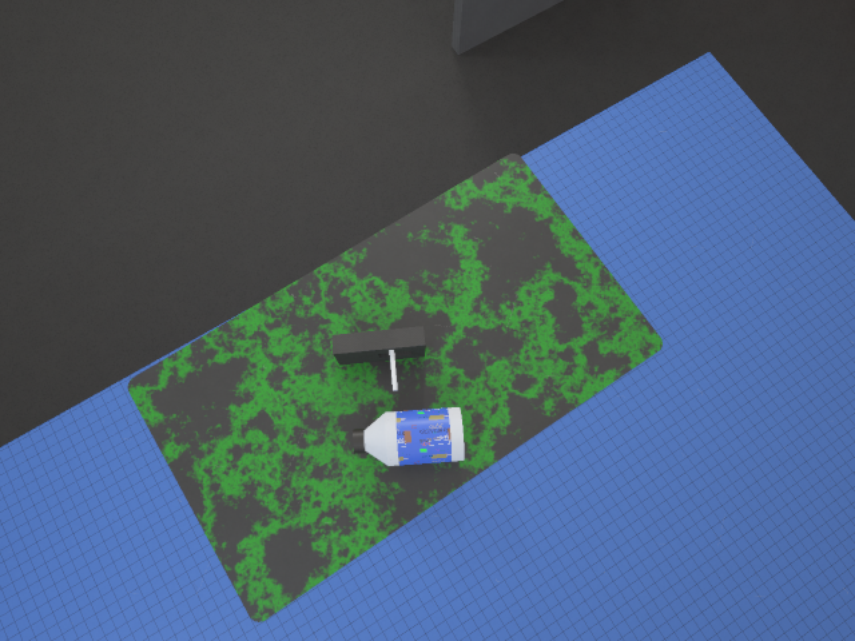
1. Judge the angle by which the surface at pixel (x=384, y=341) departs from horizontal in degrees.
1°.
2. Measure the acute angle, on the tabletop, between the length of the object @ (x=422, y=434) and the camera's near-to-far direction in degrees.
84°.
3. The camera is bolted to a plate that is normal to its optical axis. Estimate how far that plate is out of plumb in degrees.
74°.
